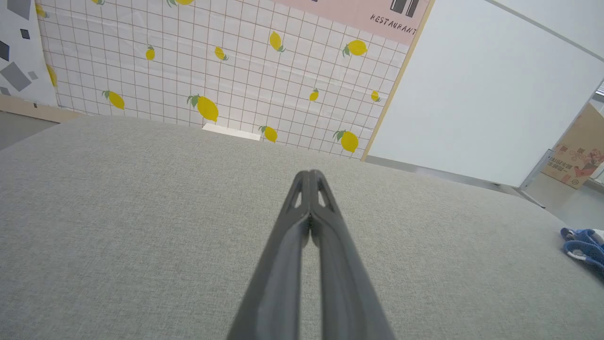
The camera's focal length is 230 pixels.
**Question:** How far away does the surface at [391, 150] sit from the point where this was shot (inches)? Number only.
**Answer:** 46.7

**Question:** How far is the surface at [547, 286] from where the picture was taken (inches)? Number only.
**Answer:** 11.5

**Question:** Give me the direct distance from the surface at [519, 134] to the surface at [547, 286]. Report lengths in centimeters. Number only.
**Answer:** 124.3

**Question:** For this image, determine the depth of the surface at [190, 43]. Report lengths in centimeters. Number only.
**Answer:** 75.0

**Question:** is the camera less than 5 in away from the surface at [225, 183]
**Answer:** No.

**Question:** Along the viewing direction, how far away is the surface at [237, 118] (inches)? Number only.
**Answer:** 35.7

